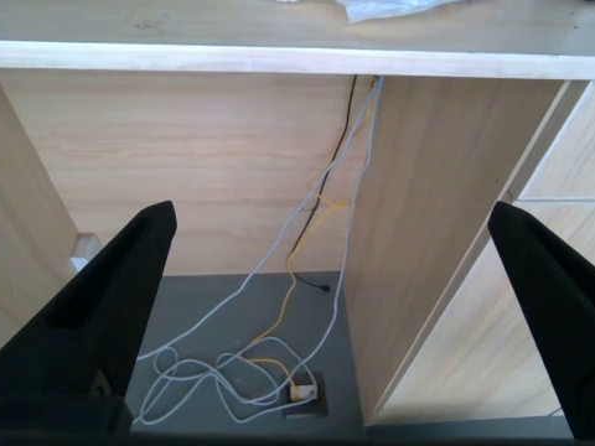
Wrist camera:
Operator: Estimate depth: the spot at pixel (x=363, y=105). (Unit: centimetres)
Robot: 85.1
Operator: Estimate depth: the spot at pixel (x=475, y=87). (Unit: centimetres)
Robot: 47.4
Operator: Estimate depth: the spot at pixel (x=74, y=226). (Unit: centimetres)
Robot: 108.3
Operator: Estimate depth: the spot at pixel (x=218, y=109). (Unit: centimetres)
Robot: 86.4
Operator: Estimate depth: the spot at pixel (x=84, y=162). (Unit: centimetres)
Robot: 94.9
